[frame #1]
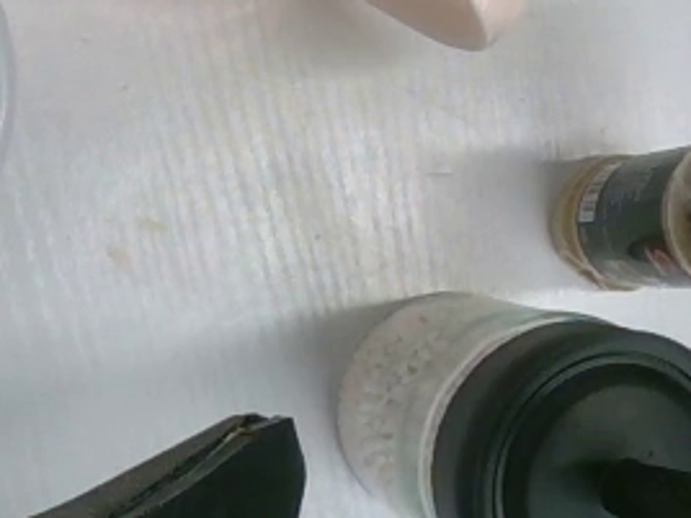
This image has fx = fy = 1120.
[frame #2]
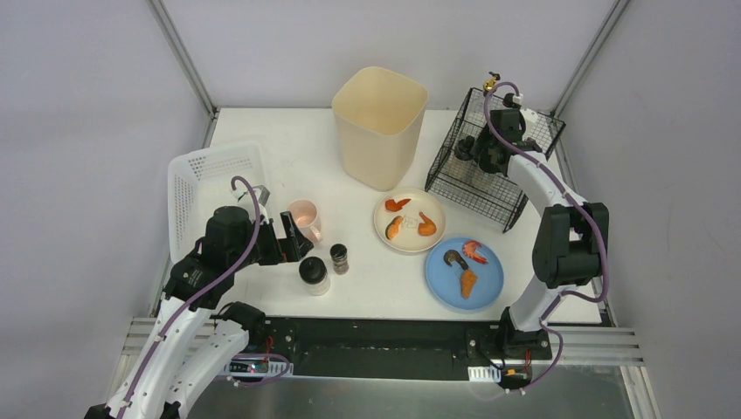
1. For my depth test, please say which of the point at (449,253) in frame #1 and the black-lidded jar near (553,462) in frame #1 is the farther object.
the point at (449,253) in frame #1
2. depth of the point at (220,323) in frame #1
12.0 in
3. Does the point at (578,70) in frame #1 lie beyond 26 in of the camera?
no
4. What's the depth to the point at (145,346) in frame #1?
11.9 in
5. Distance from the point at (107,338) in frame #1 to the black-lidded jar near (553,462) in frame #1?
5.3 in
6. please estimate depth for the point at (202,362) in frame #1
12.0 in
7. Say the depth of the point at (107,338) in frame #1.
11.8 in
